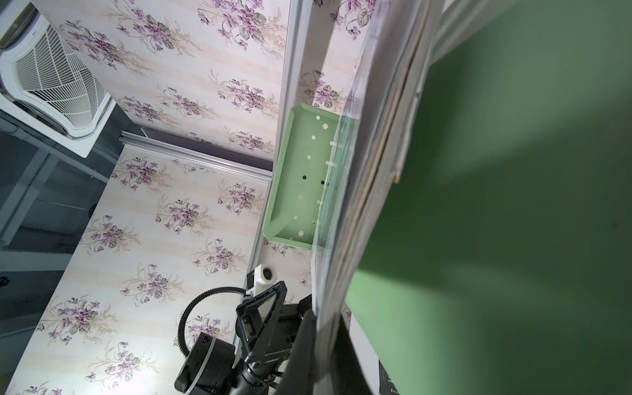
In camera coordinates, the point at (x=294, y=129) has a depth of 33.7 cm.
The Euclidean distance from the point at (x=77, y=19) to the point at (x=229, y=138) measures 42.4 cm.
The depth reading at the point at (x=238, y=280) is 80.7 cm.
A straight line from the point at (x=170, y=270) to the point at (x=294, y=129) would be 72.1 cm long.
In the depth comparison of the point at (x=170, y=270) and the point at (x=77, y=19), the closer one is the point at (x=77, y=19).
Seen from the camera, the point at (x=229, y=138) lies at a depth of 82.7 cm.
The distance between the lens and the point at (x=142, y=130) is 87.0 cm.
